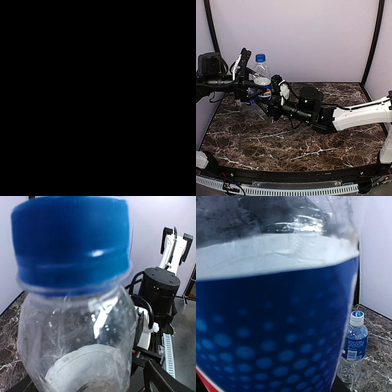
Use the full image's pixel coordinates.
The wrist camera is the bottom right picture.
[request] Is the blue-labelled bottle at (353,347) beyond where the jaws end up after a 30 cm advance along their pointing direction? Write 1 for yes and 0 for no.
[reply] 0
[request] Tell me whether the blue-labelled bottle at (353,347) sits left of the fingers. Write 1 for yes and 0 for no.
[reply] 0
